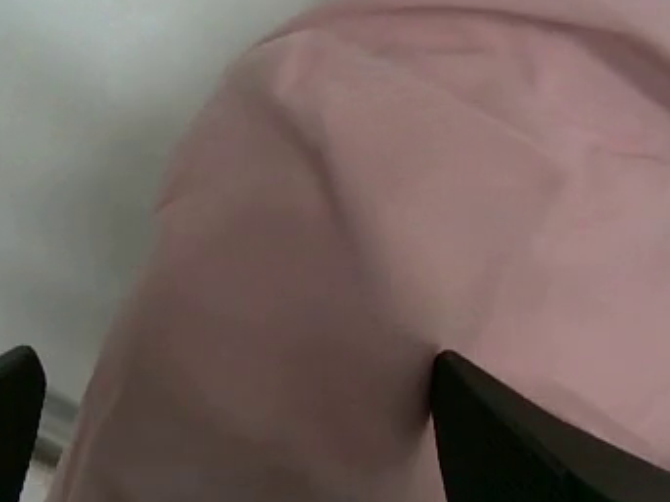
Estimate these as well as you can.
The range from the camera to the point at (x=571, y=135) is 203 mm.
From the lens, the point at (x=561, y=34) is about 195 mm away.
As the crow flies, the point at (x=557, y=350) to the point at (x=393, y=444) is 71 mm.
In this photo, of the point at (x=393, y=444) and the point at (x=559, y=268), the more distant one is the point at (x=559, y=268).
